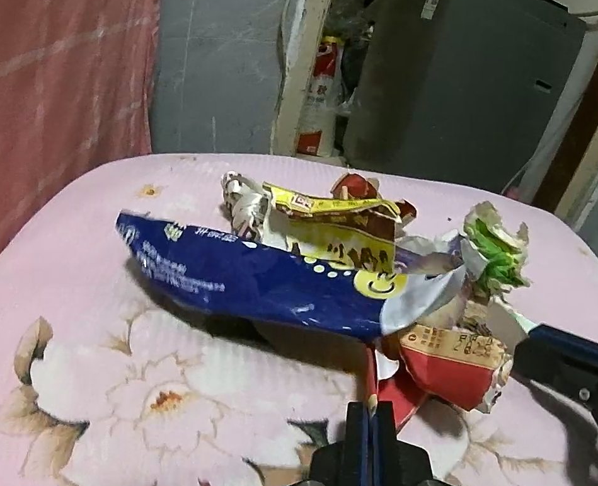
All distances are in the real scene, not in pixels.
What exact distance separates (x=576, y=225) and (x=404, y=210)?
2.815ft

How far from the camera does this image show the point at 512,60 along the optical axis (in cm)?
90.8

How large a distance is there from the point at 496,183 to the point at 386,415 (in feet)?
4.114

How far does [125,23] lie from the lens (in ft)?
1.121

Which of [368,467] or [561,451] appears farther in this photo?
[561,451]

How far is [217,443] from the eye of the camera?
10.9 cm

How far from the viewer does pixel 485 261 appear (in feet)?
0.618

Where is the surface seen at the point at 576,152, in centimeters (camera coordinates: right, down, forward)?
(66.6, -26.0, 76.4)

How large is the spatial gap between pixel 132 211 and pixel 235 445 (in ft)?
0.508

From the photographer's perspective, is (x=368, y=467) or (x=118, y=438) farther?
(x=118, y=438)

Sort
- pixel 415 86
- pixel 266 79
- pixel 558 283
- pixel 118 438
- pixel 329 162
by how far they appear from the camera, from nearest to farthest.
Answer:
pixel 118 438 → pixel 558 283 → pixel 266 79 → pixel 415 86 → pixel 329 162

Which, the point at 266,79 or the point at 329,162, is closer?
the point at 266,79

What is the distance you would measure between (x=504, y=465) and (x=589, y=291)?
0.191 meters

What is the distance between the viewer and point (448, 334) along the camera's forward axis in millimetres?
122

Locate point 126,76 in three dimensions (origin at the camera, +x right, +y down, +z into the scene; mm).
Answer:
(-207, -202, 396)

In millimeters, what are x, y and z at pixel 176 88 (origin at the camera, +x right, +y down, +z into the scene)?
(-205, -256, 576)

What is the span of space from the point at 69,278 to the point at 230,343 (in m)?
0.092

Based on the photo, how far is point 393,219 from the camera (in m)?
0.164

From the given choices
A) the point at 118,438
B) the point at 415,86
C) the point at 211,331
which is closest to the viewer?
the point at 118,438

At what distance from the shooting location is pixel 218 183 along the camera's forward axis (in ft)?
0.812

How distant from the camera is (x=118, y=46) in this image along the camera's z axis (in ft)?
1.132

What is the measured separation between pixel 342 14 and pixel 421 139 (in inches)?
29.26

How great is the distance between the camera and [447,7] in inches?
32.13
